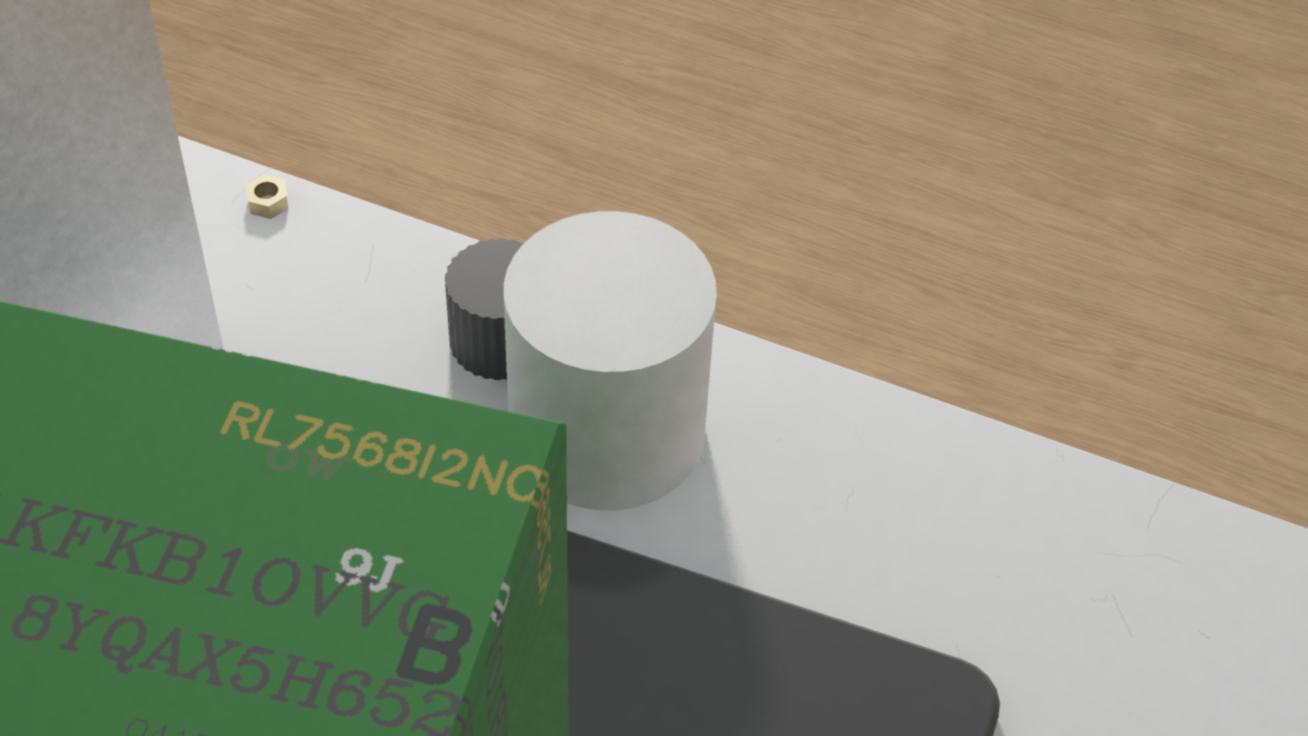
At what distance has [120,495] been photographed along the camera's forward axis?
0.841 ft

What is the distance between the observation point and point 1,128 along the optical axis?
0.374 metres

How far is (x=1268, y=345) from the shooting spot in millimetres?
1466

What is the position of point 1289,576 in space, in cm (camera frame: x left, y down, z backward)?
(-14.1, 4.6, -44.9)

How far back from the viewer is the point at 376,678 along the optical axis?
24.1cm

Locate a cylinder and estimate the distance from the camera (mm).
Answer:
(613,351), 419 mm

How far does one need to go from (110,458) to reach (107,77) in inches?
6.14

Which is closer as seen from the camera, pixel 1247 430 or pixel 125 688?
pixel 125 688

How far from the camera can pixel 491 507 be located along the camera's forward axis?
0.842ft

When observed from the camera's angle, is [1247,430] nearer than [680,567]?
No

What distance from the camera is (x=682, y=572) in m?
0.435

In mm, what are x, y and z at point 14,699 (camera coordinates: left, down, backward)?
(75, 39, -238)

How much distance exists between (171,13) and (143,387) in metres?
1.456

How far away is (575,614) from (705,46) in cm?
126.4

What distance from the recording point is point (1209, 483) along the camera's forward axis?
138.6 cm

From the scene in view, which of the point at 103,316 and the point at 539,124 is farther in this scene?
the point at 539,124

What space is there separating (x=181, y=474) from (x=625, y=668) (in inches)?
6.97

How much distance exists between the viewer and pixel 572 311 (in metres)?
0.426
